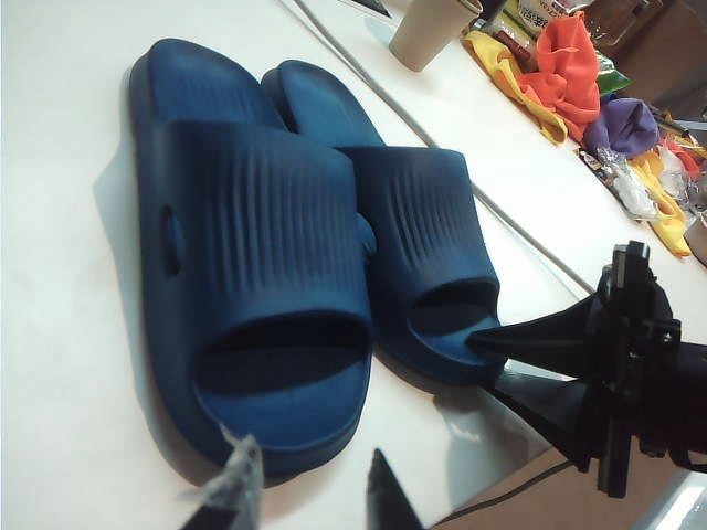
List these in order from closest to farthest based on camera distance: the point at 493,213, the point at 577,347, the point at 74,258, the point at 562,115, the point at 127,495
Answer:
1. the point at 127,495
2. the point at 74,258
3. the point at 577,347
4. the point at 493,213
5. the point at 562,115

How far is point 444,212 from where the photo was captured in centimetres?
31.4

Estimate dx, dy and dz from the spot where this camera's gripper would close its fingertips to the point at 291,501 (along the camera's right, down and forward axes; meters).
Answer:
(-0.021, 0.063, 0.120)

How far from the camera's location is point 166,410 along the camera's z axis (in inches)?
8.15

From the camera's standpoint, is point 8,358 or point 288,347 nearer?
point 8,358

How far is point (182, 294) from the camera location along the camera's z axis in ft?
0.665

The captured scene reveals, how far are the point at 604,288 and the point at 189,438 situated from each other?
22.6 cm

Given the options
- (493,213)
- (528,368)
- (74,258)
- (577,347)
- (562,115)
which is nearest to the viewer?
(74,258)

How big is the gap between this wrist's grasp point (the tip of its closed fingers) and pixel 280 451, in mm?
106

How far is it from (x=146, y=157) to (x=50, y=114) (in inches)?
2.25

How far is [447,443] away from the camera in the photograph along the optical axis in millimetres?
289

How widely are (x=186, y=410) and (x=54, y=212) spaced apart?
115 mm

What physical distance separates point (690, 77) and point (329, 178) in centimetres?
142.0

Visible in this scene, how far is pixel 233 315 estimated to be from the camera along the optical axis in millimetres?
195

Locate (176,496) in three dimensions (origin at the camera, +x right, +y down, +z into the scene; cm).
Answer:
(-7.1, 8.7, 19.1)

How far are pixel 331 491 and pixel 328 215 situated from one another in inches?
5.05

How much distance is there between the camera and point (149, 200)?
239 mm

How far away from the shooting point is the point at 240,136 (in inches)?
8.88

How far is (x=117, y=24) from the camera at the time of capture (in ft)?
1.112

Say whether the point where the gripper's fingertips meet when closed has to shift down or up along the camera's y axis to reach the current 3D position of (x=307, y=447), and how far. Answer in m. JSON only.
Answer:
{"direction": "down", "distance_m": 0.034}

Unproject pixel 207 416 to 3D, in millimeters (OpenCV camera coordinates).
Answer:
(-59, 57, 189)

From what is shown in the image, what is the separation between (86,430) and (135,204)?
0.389ft

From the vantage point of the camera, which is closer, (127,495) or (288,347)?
(127,495)

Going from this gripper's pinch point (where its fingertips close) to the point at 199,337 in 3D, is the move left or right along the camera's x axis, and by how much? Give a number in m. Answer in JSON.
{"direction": "left", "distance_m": 0.054}

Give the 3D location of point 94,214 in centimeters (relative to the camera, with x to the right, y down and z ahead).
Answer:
(-12.9, -2.5, 24.2)

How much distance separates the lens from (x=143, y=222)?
241mm

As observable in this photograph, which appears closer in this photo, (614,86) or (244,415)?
(244,415)
